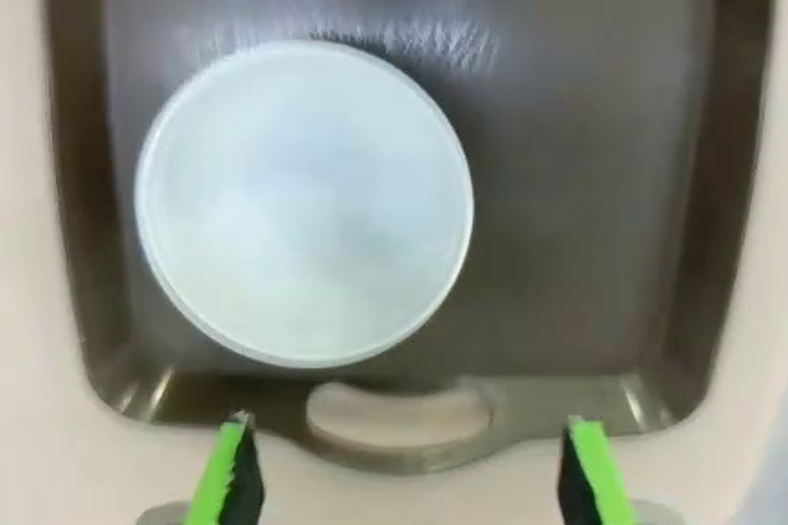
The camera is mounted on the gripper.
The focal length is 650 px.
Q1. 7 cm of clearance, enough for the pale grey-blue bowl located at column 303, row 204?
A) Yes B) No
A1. B

